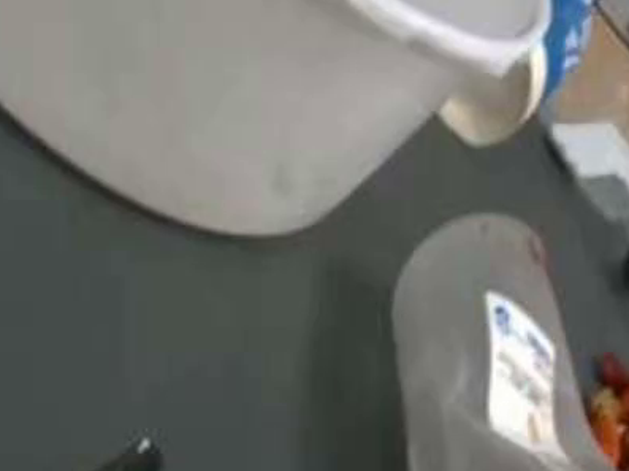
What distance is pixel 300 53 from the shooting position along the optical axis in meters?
0.178

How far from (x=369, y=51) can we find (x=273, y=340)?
0.250 ft

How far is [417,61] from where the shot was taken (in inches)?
7.47

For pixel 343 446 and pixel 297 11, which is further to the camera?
pixel 343 446

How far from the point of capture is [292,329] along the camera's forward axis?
236mm

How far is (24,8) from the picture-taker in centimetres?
18.1

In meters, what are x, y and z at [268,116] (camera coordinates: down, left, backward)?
(-0.021, 0.010, -0.193)

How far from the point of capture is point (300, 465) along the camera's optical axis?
0.210 meters

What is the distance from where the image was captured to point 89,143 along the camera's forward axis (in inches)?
7.89

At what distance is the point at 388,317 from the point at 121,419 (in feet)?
0.366

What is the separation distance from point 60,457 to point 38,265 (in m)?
0.039

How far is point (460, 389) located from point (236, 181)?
0.072 meters

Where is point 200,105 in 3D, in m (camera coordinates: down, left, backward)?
(-0.022, 0.026, -0.190)

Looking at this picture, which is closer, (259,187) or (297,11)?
(297,11)

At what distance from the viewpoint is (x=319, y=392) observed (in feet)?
0.752

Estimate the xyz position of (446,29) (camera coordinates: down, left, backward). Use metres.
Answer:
(-0.036, -0.031, -0.185)

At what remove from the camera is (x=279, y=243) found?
25.3cm

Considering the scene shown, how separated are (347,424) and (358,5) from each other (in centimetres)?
10.0

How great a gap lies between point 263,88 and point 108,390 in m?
0.064

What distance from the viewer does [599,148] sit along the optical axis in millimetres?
494
